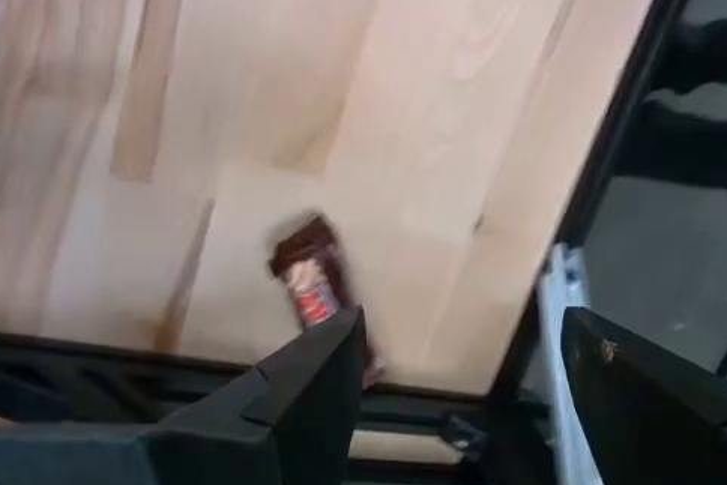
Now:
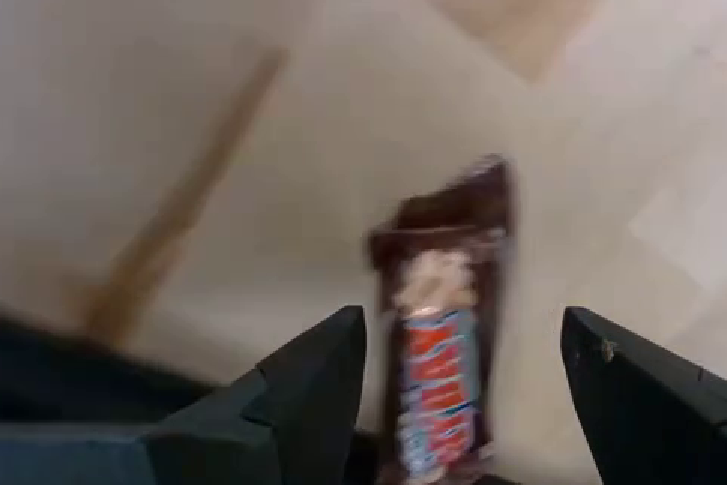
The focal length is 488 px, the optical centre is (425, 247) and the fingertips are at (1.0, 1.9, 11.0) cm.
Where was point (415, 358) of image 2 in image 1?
[304, 312]
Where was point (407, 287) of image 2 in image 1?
[291, 280]
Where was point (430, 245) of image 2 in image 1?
[296, 259]
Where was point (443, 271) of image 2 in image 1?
[306, 268]
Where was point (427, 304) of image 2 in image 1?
[302, 284]
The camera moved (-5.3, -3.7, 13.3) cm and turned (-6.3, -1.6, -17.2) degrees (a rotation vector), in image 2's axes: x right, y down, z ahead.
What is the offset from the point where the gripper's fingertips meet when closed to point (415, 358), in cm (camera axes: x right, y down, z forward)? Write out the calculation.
Same point in image 1: (304, 312)
Lens distortion: small
Corrected for the turn = (304, 312) rotated by (6.3, 1.6, 17.2) degrees = (313, 222)
Disparity in y = 222 - 358 = -136 px
Pixels from centre = 222 - 247 = -25 px
Depth = (focal length * move down - pixels from centre * move ahead) / disparity = (488 * (-3.7) - (-25) * 13.3) / (-136) = (-1805.6 - (-332.5)) / (-136) = -1473.1 / (-136) = 10.8 cm
Right of the camera = (x - centre x) * depth / focal length = (415 - 425) * 10.8 / 488 = -0.2 cm
Down from the camera = (y - centre y) * depth / focal length = (358 - 247) * 10.8 / 488 = 2.5 cm
From the fingertips = (right, down, depth) - fingertips = (-0.2, 2.5, 10.8) - (1.0, 1.9, 11.0) = (-1.2, 0.6, -0.2) cm
If I closed now, would that point be between the fingertips? yes
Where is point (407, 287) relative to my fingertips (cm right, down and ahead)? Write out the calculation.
Same point in image 1: (291, 280)
Lens distortion: small
Corrected for the turn = (291, 280) rotated by (6.3, 1.6, 17.2) degrees = (309, 188)
Disparity in y = 188 - 287 = -99 px
Pixels from centre = 188 - 247 = -59 px
Depth = (focal length * move down - pixels from centre * move ahead) / disparity = (488 * (-3.7) - (-59) * 13.3) / (-99) = (-1805.6 - (-784.7)) / (-99) = -1020.9 / (-99) = 10.3 cm
Right of the camera = (x - centre x) * depth / focal length = (407 - 425) * 10.3 / 488 = -0.4 cm
Down from the camera = (y - centre y) * depth / focal length = (287 - 247) * 10.3 / 488 = 0.8 cm
From the fingertips = (right, down, depth) - fingertips = (-0.4, 0.8, 10.3) - (1.0, 1.9, 11.0) = (-1.4, -1.1, -0.7) cm
If I closed now, would that point be between the fingertips? maybe
